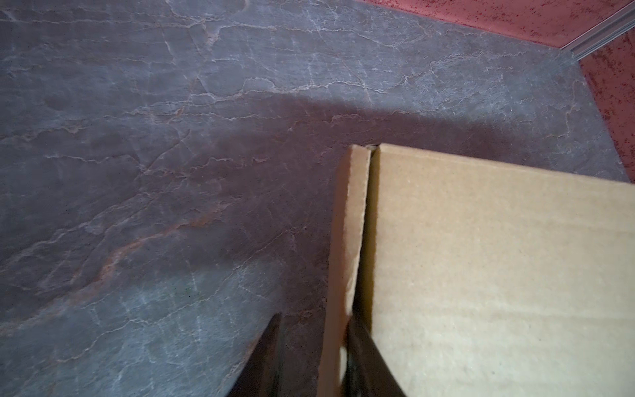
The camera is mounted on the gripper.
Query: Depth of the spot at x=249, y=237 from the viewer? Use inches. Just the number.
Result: 7.3
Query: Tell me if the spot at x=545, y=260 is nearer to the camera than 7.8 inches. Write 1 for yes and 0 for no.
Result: 1
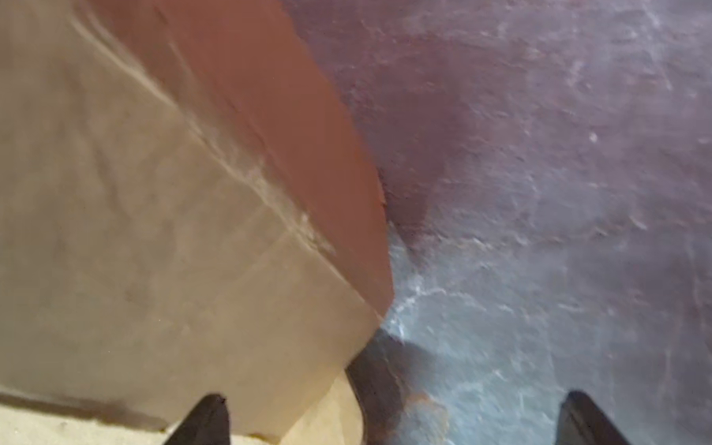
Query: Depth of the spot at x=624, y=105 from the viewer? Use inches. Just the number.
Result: 6.9
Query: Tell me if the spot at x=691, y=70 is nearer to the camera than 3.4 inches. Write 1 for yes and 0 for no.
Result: 0
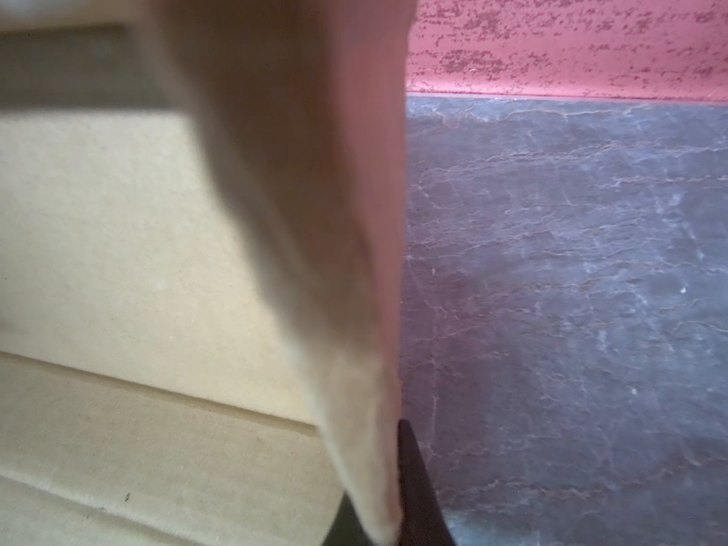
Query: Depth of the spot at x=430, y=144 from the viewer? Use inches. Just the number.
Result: 9.0
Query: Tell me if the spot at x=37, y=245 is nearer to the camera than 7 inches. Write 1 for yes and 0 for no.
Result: 1
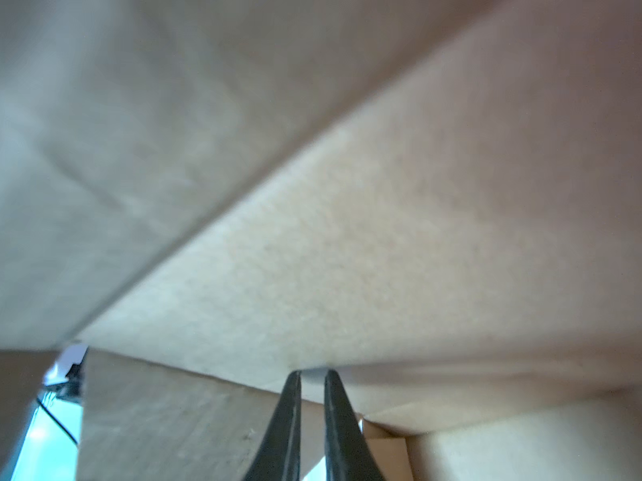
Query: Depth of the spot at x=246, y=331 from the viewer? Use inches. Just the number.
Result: 3.4
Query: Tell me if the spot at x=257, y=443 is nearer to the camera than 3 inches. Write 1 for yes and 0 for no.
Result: 0
